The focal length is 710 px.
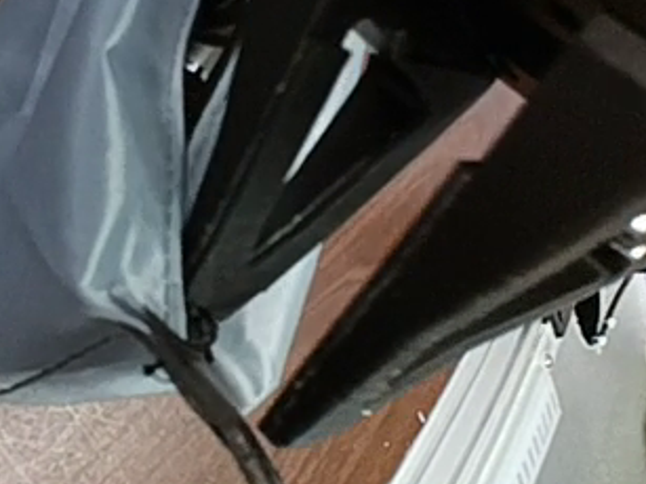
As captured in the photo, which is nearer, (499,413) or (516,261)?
(516,261)

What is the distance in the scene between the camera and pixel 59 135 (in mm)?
105

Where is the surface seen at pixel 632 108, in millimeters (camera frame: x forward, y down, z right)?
(71, -14, 34)

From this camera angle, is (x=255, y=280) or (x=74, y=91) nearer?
(x=74, y=91)

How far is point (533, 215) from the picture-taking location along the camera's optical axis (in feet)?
0.262

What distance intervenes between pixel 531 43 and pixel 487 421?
12.67 inches

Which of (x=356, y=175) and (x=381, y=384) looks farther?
(x=356, y=175)

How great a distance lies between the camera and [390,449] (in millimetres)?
321

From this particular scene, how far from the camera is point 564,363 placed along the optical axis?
51.2 centimetres

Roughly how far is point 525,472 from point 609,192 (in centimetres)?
40.5

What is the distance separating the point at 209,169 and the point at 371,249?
0.219 metres

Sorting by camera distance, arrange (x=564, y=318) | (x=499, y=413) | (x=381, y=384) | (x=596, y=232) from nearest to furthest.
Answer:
(x=596, y=232)
(x=381, y=384)
(x=499, y=413)
(x=564, y=318)

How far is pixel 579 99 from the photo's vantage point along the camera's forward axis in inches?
2.96

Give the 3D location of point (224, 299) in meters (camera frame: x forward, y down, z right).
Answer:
(0.126, 0.010, -0.018)

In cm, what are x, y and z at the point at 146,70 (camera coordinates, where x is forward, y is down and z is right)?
(11.1, -2.8, -2.9)

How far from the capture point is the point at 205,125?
4.54 inches

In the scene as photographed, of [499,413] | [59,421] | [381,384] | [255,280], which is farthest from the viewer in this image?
[499,413]

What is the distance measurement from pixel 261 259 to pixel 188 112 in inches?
1.19

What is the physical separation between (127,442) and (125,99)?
0.136 m

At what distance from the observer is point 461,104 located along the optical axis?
0.141m

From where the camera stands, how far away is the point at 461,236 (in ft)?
0.280

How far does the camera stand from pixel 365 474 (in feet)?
1.002
